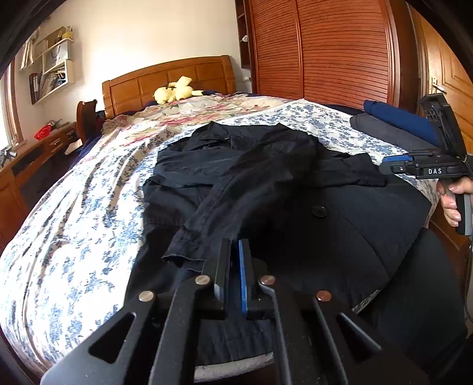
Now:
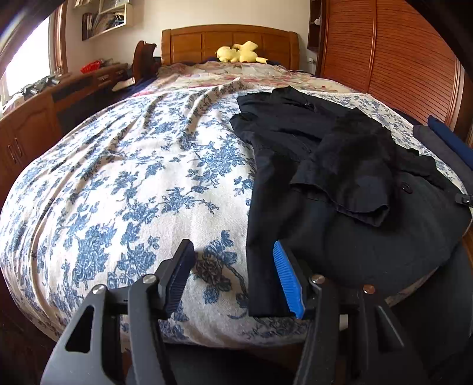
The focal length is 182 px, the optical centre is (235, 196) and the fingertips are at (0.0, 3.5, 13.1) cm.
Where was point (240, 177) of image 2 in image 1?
[131, 256]
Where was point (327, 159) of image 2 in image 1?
[201, 218]
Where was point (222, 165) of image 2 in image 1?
[124, 245]
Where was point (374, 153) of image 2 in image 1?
[262, 183]
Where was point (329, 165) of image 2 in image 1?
[201, 224]
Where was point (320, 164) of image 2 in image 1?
[190, 228]
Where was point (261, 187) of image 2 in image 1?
[135, 268]
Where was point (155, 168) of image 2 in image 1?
[85, 252]
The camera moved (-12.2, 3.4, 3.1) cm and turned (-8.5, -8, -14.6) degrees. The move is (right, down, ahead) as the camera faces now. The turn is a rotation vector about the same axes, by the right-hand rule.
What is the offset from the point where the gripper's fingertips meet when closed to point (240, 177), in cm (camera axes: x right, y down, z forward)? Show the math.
Same point in image 1: (131, 256)
Lens distortion: too large to triangulate
Depth ≈ 19.3 cm
Right of the camera = (x − centre x) × depth / focal length = (240 − 235) × 19.3 / 182 = 0.5 cm
Down from the camera = (y − centre y) × depth / focal length = (177 − 196) × 19.3 / 182 = -2.0 cm
From the fingertips = (right, down, depth) − fingertips = (0.5, -2.0, 19.3) − (0.0, 3.5, 13.1) = (0.5, -5.5, 6.2) cm
Between the fingers? no
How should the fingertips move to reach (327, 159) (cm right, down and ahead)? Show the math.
Same point in image 1: (201, 218)
Lens distortion: too large to triangulate
Depth ≈ 19.1 cm
Right of the camera ≈ 10.9 cm
Down from the camera ≈ -4.4 cm
From the fingertips = (right, down, depth) − fingertips = (10.9, -4.4, 19.1) − (0.0, 3.5, 13.1) = (10.9, -7.9, 6.0) cm
Between the fingers? no
